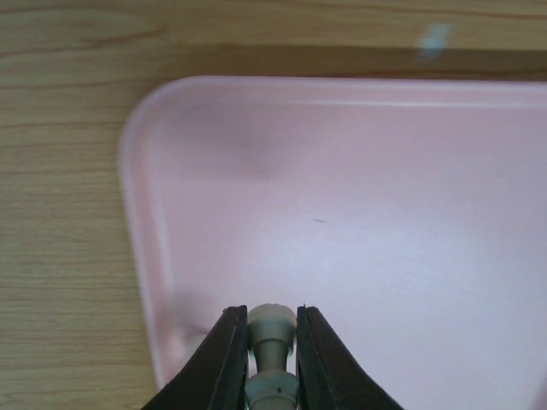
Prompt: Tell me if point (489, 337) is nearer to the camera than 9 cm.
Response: No.

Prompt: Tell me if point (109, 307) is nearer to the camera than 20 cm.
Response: Yes.

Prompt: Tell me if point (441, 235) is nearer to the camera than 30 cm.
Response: Yes.

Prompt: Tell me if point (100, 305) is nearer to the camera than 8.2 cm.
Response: No.

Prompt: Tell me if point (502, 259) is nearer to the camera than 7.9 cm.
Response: No.

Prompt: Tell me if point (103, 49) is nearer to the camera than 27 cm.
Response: Yes.

